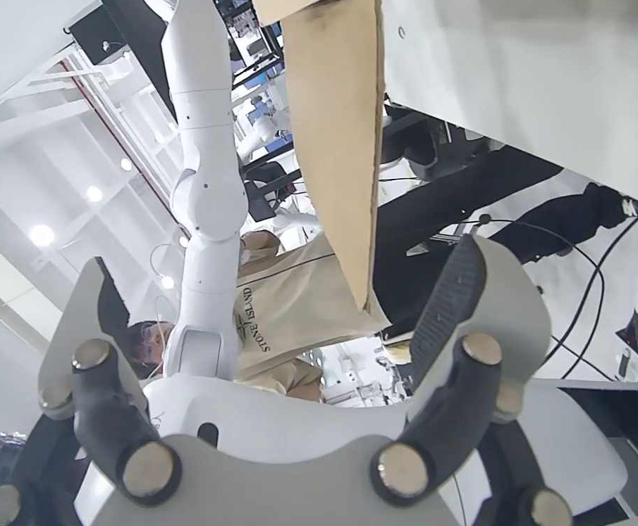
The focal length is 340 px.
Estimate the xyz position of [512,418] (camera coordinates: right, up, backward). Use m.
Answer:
(0.043, -0.035, -0.082)

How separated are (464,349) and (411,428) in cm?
2.1

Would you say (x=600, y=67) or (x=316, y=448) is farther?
(x=316, y=448)

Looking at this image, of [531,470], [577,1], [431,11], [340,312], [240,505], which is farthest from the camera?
[340,312]

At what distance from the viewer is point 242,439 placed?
0.373m

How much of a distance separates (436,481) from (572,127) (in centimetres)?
29.2

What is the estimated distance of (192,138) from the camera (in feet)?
1.380

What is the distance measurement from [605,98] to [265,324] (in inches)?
34.78

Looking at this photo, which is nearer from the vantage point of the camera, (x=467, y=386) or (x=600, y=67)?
(x=467, y=386)

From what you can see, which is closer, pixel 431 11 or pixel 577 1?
pixel 577 1

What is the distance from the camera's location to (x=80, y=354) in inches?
2.92

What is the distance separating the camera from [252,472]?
6.0 centimetres

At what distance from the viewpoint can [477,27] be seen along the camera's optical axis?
0.300m

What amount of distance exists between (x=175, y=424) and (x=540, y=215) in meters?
0.991

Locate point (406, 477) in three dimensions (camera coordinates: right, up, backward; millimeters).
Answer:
(14, -35, -59)

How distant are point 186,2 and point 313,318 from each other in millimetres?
784

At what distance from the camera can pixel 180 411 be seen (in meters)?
0.383

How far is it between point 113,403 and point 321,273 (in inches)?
36.30

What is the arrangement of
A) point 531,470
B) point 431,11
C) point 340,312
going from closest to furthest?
point 531,470 → point 431,11 → point 340,312

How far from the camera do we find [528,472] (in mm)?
77

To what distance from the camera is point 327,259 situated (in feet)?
3.317

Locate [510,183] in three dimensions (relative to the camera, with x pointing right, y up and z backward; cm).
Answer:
(53.7, 21.5, -96.9)

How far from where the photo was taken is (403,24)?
45.0cm
